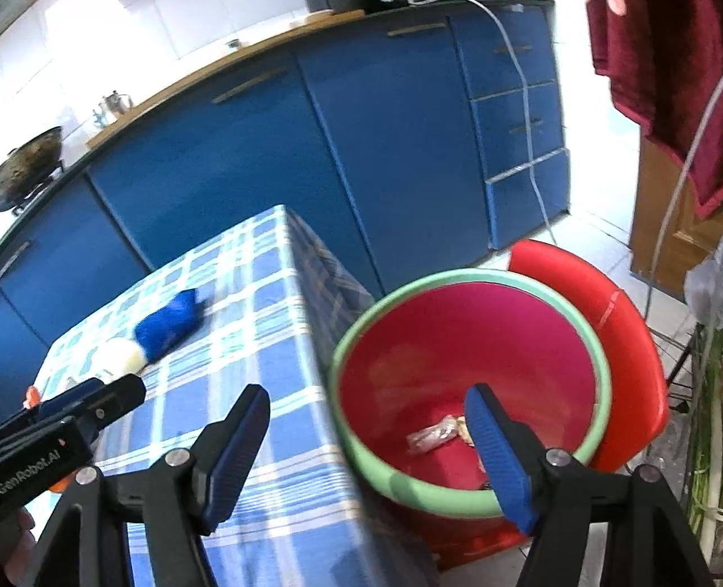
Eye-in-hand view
Quick check: how far is pixel [552, 476] from pixel [452, 371]?
A. 0.367 meters
B. 0.768 meters
A
I need to know: is pixel [452, 371] over 0.22 meters from the camera?
A. Yes
B. No
A
Compute the depth of pixel [273, 212] in camera coordinates.
A. 0.236 meters
B. 0.468 meters
C. 0.119 meters
D. 0.928 meters
B
what is distance between pixel [273, 212] and pixel [595, 238]
A. 0.421 meters
B. 0.266 meters
C. 1.052 meters
D. 0.665 meters
C
